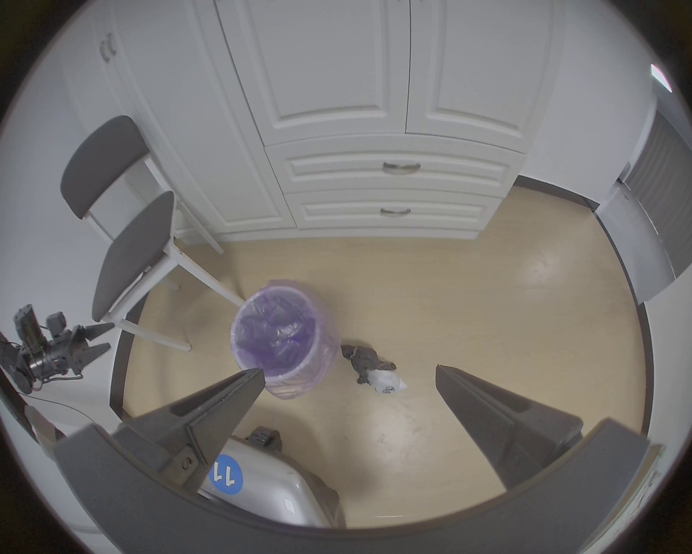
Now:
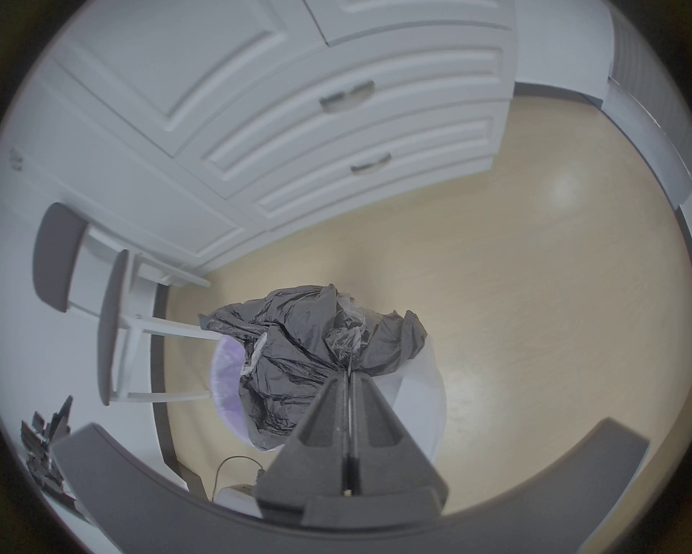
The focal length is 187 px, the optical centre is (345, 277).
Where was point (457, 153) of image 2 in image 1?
[454, 223]
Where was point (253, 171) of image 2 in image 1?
[316, 184]
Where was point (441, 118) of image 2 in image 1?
[451, 199]
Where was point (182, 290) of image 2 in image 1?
[189, 248]
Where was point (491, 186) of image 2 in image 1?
[470, 252]
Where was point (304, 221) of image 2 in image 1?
[329, 232]
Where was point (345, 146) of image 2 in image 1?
[384, 195]
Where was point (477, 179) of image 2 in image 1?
[462, 245]
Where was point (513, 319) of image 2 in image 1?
[461, 345]
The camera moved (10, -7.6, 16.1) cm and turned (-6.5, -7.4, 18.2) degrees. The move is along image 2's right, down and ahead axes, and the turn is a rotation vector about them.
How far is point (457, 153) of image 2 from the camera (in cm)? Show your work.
In image 1: (454, 223)
Lens distortion: too large to triangulate
Depth ≈ 41.6 cm
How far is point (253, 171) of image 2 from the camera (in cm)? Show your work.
In image 1: (316, 184)
Lens distortion: too large to triangulate
Depth ≈ 39.5 cm
